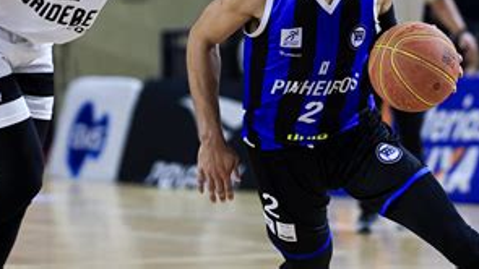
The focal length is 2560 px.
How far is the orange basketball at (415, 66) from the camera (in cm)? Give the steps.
Edges: (367, 68), (462, 68)
True size ≈ 30.3 cm
Size in pixels = 462 - 367 = 95 px
Depth = focal length * true size / size in pixels = 2560 * 30.3 / 95 = 816.5 cm
